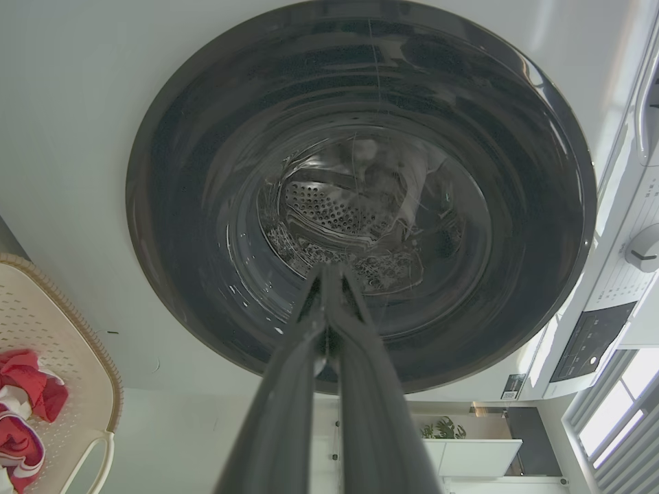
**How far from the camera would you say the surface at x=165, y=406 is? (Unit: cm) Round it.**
The surface at x=165, y=406 sits about 77 cm away.

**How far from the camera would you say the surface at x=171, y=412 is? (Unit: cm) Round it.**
The surface at x=171, y=412 sits about 79 cm away.

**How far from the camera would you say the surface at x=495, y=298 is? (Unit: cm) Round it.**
The surface at x=495, y=298 sits about 38 cm away.

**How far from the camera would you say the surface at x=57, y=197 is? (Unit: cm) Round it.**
The surface at x=57, y=197 sits about 37 cm away.

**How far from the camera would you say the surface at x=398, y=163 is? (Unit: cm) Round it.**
The surface at x=398, y=163 sits about 34 cm away.

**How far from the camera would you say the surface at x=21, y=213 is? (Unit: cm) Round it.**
The surface at x=21, y=213 sits about 39 cm away.

